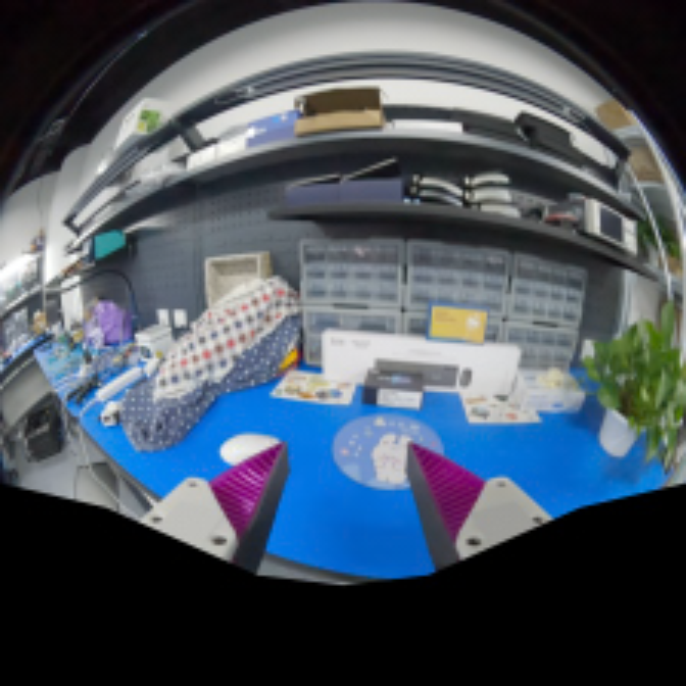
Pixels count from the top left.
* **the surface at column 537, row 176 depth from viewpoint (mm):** 551
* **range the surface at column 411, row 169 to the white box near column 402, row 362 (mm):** 592
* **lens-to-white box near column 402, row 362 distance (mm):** 675
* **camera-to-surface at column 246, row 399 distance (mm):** 643
